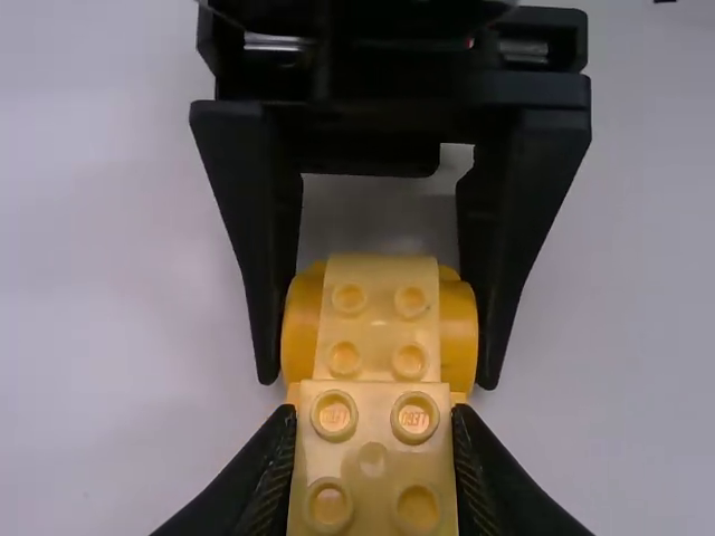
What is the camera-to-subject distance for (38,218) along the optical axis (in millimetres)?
182

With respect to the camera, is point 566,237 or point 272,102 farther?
point 566,237

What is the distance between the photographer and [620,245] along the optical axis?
6.80 inches

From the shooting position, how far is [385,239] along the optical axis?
0.573 feet

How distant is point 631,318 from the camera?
15.8cm

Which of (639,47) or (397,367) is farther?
(639,47)

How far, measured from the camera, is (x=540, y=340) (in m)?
0.15

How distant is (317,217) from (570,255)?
0.10 meters

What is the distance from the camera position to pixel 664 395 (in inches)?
5.70

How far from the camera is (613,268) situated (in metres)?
0.17

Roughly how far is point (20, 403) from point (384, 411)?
13.3 cm

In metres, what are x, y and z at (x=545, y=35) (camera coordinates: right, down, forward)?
(0.046, -0.061, 0.111)

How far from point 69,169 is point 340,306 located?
6.31 inches

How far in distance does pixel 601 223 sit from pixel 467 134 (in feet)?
0.29

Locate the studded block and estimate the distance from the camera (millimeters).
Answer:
(374, 460), 87 millimeters

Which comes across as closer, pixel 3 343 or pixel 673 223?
pixel 3 343

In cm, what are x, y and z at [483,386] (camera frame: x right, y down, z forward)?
(3.5, 3.5, 13.3)

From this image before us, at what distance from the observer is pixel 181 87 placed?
0.22m
